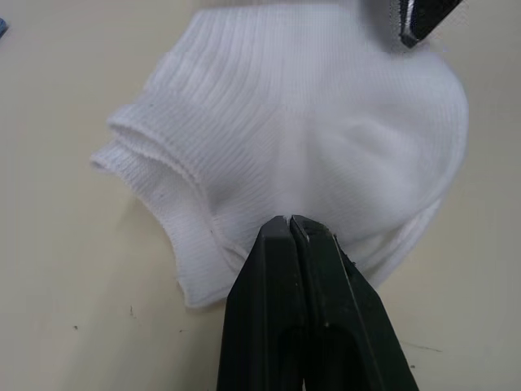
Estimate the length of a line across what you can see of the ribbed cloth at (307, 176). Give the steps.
Real size ≈ 8.7 cm
Edge pixels: (164, 56), (403, 257)
Apparent size = √((403 − 164)² + (257 − 56)²) = 312 px
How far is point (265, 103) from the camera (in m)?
0.101
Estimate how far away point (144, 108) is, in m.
0.086
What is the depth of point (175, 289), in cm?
9.5
